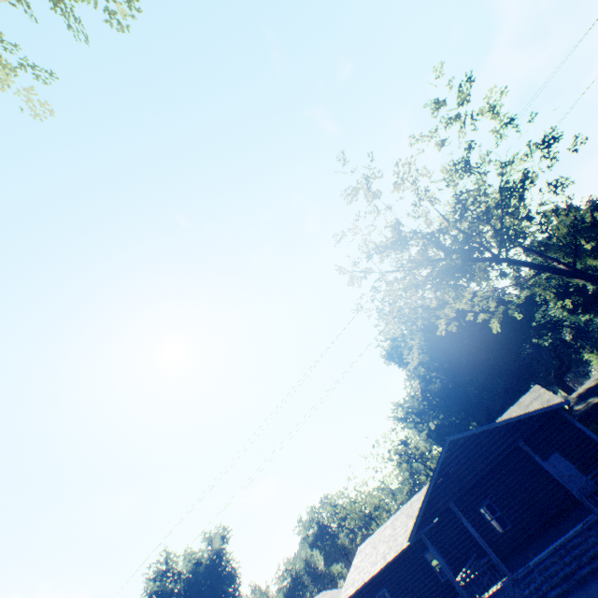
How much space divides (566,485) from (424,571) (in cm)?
1226

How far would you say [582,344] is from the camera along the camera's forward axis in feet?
250

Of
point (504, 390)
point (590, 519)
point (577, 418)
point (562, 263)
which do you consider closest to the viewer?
point (590, 519)

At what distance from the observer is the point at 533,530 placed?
57.5 feet

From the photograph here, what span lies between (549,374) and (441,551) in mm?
68867

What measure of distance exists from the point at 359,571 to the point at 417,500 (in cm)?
699

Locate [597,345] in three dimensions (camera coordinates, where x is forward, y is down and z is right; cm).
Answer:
(7688, 1189, 7675)

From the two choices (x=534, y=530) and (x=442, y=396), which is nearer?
(x=534, y=530)

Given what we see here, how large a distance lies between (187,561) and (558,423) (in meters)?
92.1

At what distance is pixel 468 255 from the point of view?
1877cm

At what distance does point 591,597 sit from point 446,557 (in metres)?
11.2

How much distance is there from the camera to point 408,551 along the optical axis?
21047 millimetres

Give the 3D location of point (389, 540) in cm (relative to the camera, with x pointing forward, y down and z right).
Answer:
(2316, 1871, 698)

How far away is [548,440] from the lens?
18281 millimetres

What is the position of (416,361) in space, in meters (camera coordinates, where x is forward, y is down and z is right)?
(36.97, 7.68, 14.50)

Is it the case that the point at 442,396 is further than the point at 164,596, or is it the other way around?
the point at 164,596

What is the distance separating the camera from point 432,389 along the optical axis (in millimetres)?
38938

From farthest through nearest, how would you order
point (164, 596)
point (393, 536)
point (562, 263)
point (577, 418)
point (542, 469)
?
1. point (164, 596)
2. point (577, 418)
3. point (393, 536)
4. point (542, 469)
5. point (562, 263)

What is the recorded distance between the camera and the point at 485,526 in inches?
744

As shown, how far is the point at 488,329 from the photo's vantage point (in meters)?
42.2

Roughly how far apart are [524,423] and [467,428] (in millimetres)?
27888

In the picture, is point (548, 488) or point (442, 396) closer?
point (548, 488)

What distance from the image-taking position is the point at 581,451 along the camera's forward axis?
1727cm
